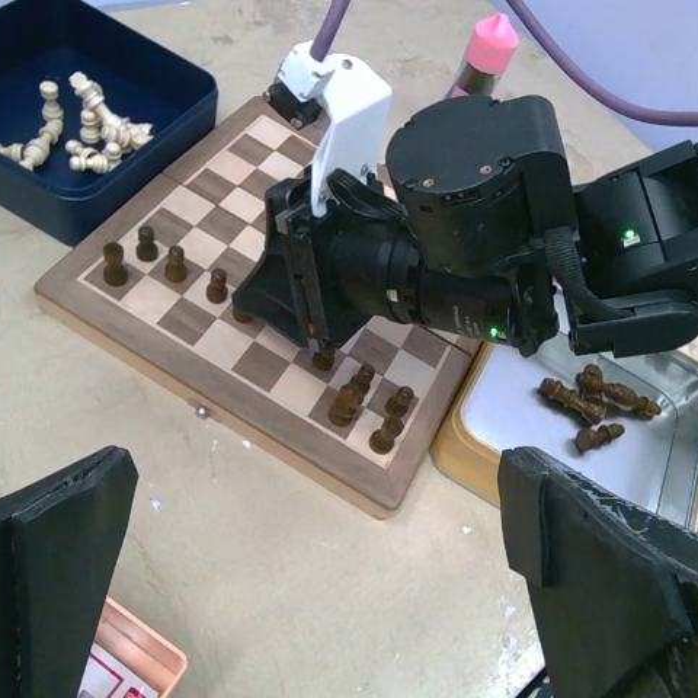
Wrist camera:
How far ahead along the tool axis is the board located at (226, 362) from the TCP?
~20.4 cm
Compute the lateral displacement of the dark brown pawn located at (114, 253) from the center of the fingertips.
left by 15.3 cm
Would lining up on the board mean heading right? Reply YES or NO.
NO
Along the line the hand is pointing, how far ahead of the fingertips does the dark brown pawn located at (114, 253) lie?
~24.7 cm
